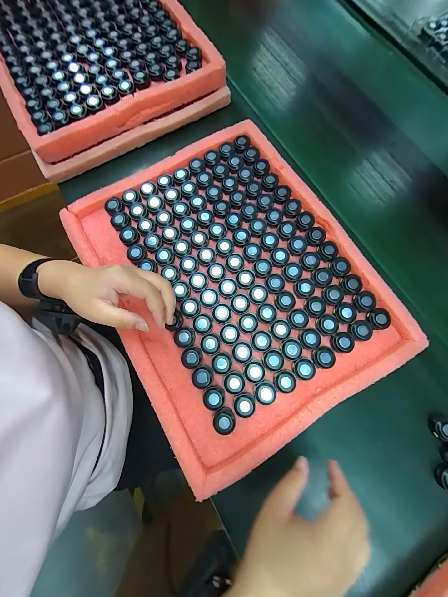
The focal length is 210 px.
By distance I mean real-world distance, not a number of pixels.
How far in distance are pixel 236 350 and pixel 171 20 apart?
0.64 metres

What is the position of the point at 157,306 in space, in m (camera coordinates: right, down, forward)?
(-0.072, 0.009, 0.223)

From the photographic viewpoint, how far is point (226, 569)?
211 millimetres

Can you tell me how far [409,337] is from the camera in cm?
28.7

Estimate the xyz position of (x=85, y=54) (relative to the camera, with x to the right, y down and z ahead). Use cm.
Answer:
(-26.3, -46.1, 38.9)

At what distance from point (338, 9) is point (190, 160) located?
0.71m

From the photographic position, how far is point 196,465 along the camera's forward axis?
0.25 metres

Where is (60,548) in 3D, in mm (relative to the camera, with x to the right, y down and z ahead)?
(-685, 1045, 859)

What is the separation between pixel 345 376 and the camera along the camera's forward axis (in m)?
0.29

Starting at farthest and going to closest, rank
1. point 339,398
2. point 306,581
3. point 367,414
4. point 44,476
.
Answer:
point 367,414 → point 339,398 → point 44,476 → point 306,581

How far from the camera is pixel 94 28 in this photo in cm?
40.7

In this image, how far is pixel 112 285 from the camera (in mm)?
211

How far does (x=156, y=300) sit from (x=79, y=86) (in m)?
0.46

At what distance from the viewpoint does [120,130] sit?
0.38 meters

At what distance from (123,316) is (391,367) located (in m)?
0.34

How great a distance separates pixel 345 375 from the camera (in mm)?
286

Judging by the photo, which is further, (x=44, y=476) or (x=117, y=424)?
(x=117, y=424)

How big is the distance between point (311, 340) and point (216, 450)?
194mm

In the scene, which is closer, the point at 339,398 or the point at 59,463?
the point at 59,463

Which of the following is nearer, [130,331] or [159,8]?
[130,331]

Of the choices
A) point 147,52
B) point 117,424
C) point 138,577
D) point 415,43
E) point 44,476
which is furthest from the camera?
point 138,577

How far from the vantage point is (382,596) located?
0.829ft

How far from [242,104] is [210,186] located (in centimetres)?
25.6
